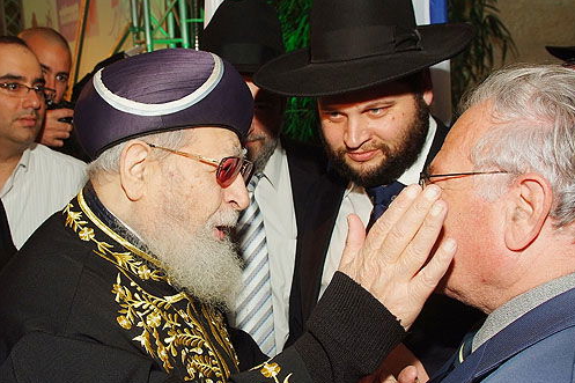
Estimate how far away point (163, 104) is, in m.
0.83
